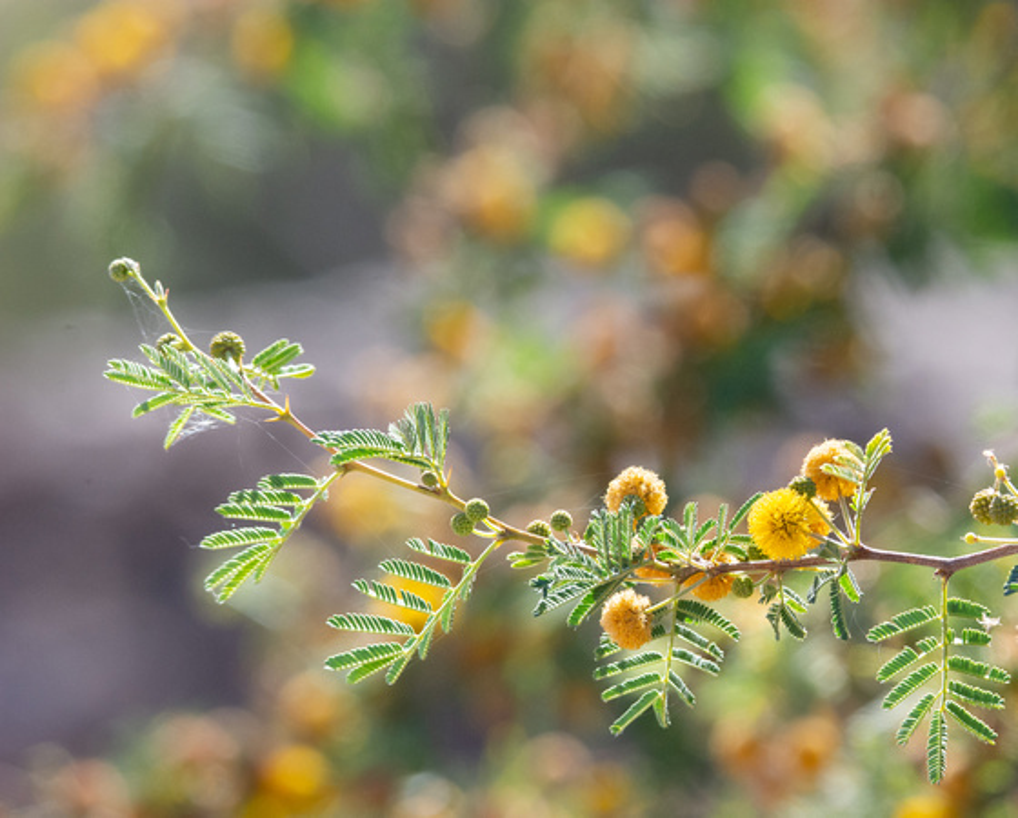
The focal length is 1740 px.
The true width of the round flower head at pixel 786,524 is 1.1 cm.
From the viewpoint of this photo, the round flower head at pixel 786,524 is 23.6 cm away.
